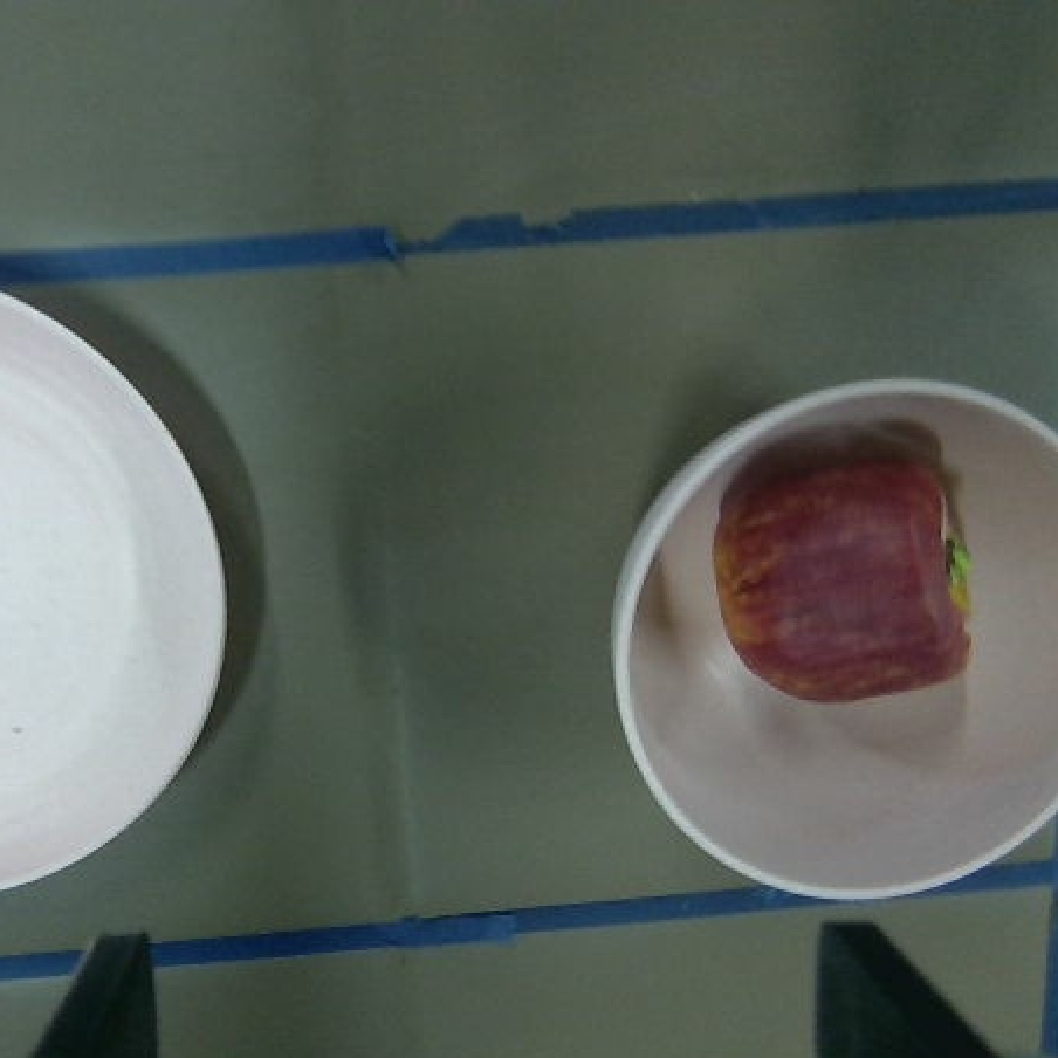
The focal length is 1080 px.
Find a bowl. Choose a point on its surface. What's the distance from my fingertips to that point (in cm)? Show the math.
Where the fingertips would meet: pixel (476, 954), depth ≈ 16.0 cm
Bowl: pixel (871, 797), depth ≈ 35.3 cm
Forward = object depth − fingertip depth = 35.3 − 16.0 = 19.3 cm
Right of the fingertips ≈ 14.3 cm
Down from the fingertips ≈ 1.9 cm
Distance = √(forward² + right² + down²) = √(19.3² + 14.3² + 1.9²) = 24.1 cm
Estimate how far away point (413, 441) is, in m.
0.35
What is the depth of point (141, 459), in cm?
33.6
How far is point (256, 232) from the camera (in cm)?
33.9
